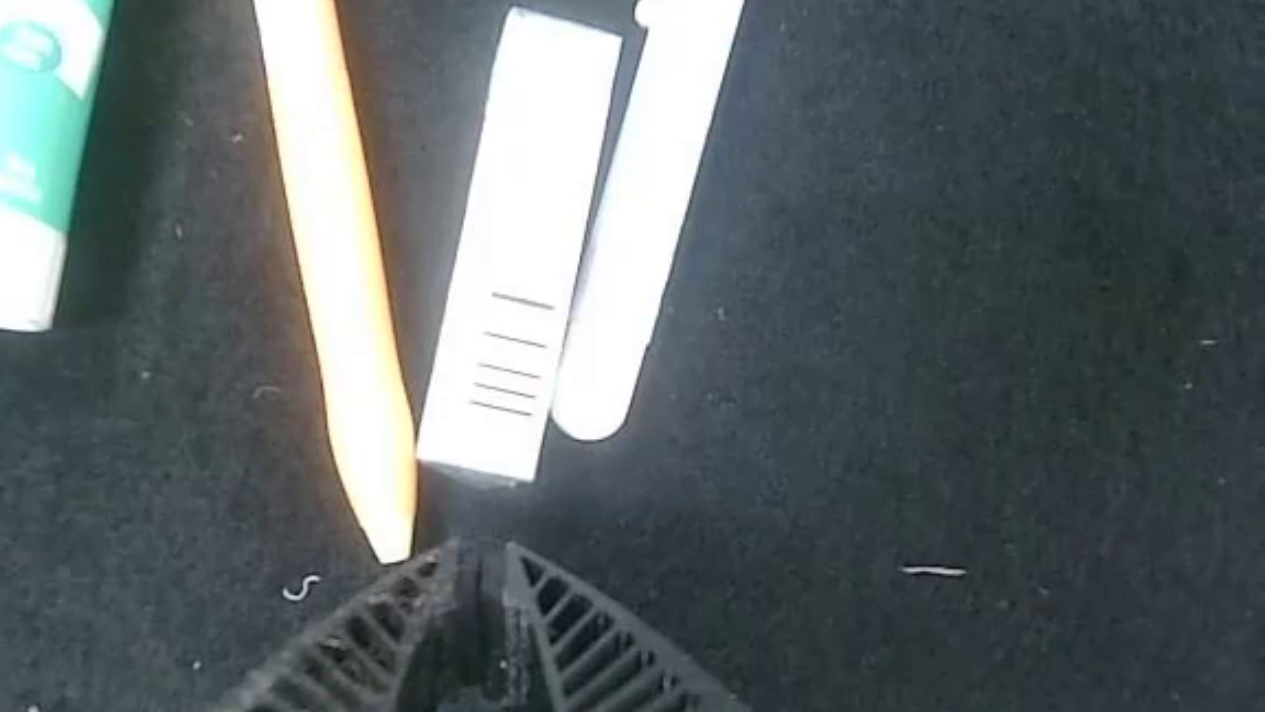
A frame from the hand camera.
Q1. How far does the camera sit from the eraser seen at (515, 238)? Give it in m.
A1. 0.128 meters

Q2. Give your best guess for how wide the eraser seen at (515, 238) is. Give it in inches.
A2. 0.6 inches

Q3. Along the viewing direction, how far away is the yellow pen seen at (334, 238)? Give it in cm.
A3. 13.4 centimeters

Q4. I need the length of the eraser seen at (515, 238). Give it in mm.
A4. 60 millimeters

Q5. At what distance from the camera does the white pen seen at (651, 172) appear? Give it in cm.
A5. 14.0 centimeters

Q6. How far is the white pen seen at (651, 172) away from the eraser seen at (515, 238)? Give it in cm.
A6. 2.5 centimeters

